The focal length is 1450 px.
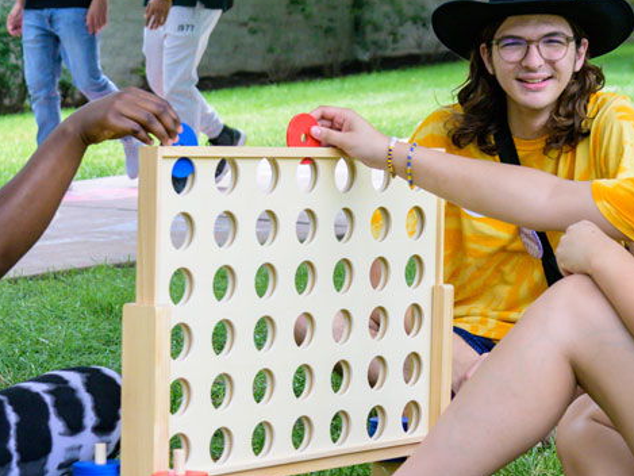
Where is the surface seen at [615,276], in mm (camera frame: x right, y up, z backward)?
(506, -65, -2473)

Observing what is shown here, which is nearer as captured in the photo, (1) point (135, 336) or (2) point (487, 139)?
(1) point (135, 336)

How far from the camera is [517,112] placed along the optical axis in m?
3.72

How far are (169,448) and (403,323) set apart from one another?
2.18 ft

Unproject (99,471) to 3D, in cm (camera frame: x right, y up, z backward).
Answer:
(-42, -45, -280)

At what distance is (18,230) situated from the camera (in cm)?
264

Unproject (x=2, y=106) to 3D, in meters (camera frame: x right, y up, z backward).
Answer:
(-3.30, 1.38, -15.13)

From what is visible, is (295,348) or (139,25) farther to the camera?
(139,25)

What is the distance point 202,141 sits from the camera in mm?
10998

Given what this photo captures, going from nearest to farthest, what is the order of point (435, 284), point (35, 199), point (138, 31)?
point (35, 199)
point (435, 284)
point (138, 31)

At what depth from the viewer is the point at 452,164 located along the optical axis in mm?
3079

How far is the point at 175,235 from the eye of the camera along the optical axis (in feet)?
21.7

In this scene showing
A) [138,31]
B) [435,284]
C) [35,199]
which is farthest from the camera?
[138,31]

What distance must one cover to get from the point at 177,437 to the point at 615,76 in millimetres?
14199

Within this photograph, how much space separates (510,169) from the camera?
10.1ft

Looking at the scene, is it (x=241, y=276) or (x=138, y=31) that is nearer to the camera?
(x=241, y=276)

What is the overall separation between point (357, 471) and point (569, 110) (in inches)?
40.9

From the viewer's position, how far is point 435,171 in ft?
10.1

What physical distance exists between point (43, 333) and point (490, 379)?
2.61m

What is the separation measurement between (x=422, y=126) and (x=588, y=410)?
1.20m

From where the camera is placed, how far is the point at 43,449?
9.69 ft

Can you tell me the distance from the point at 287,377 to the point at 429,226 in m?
0.54

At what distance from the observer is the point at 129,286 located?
5.62 metres
